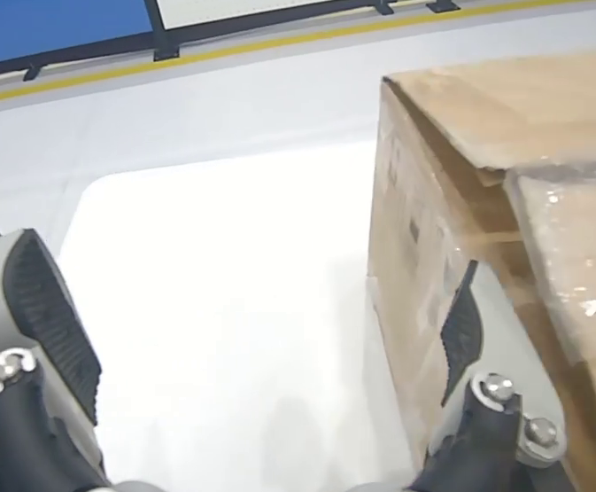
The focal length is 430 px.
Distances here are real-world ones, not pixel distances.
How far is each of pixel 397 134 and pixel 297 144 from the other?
4.468 ft

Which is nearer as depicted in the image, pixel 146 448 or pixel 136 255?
pixel 146 448

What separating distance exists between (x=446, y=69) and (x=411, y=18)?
7.432 feet

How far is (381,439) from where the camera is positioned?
25.7cm

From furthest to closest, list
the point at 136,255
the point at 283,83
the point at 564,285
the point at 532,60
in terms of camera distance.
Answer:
the point at 283,83 → the point at 136,255 → the point at 532,60 → the point at 564,285

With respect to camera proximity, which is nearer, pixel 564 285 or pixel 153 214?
pixel 564 285

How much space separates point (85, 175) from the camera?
58.13 inches

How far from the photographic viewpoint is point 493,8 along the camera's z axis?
2136mm

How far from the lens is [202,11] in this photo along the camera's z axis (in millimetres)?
2024

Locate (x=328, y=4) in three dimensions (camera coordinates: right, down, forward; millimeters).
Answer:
(158, -1221, 2140)

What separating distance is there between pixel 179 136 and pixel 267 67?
60.6 centimetres

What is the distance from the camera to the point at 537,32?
6.410 feet

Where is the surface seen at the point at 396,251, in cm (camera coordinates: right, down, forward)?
(5.5, 0.3, 24.5)

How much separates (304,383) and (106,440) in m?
0.13

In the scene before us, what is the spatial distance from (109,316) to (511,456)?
30.7cm

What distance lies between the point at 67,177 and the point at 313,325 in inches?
58.30

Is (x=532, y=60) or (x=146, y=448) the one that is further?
(x=146, y=448)

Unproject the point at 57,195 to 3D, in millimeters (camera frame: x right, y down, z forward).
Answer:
(-853, -180, 1409)

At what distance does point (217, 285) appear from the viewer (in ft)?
1.11

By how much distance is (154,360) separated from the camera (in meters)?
0.30

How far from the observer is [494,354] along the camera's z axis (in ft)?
0.32

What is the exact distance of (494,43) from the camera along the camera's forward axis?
191.7cm

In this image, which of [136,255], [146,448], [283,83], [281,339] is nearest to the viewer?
[146,448]
